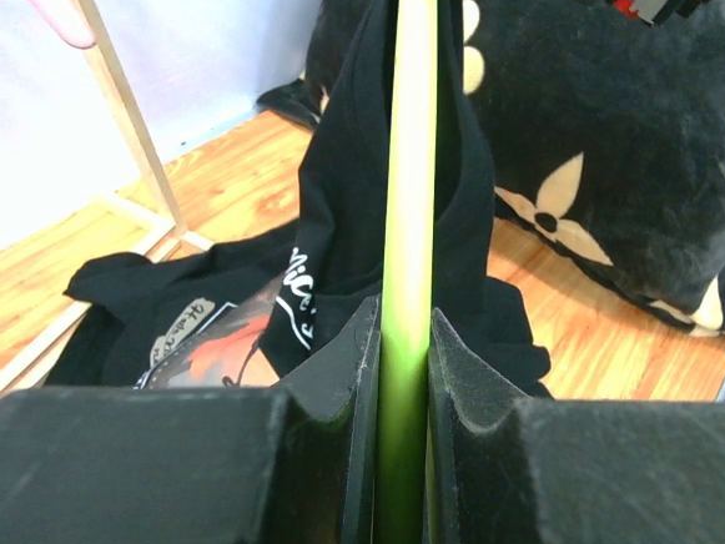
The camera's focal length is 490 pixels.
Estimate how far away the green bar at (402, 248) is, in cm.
11.7
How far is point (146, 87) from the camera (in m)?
0.607
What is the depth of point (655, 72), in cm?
42.8
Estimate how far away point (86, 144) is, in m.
0.587
